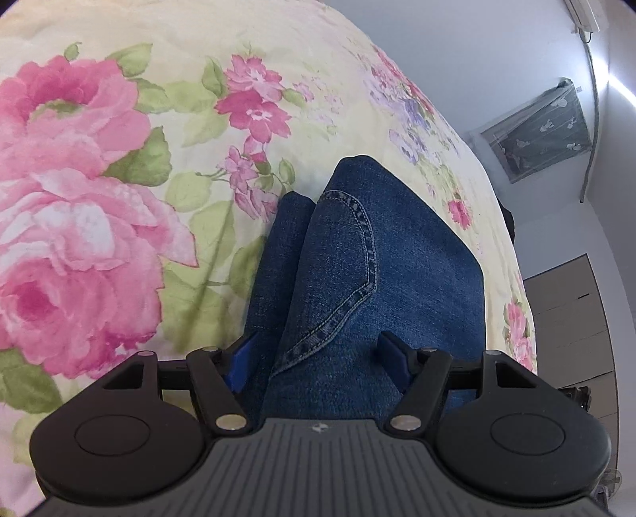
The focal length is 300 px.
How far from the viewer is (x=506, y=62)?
1395mm

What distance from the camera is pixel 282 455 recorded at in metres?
0.051

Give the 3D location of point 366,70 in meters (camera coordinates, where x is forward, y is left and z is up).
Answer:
(0.495, -0.095, 0.390)

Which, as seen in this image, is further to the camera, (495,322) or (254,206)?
(495,322)

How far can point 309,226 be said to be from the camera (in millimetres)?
189

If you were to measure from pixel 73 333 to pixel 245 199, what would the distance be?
0.136 m

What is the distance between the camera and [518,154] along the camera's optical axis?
2.136 m

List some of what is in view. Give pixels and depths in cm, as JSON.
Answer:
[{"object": "folded jeans", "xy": [358, 271], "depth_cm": 17.2}, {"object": "floral bedspread", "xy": [99, 199], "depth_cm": 12.5}]

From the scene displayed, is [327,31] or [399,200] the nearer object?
[399,200]

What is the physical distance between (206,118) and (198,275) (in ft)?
0.402

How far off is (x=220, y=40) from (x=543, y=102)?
259.0 cm

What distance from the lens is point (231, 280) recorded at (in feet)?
0.545

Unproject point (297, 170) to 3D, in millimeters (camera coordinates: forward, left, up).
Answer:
(238, 19, 79)

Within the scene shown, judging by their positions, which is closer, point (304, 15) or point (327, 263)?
point (327, 263)

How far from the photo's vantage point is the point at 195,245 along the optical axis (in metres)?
0.157

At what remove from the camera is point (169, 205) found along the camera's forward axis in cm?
15.3

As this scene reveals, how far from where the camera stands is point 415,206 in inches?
8.97

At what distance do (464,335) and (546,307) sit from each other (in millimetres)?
3214
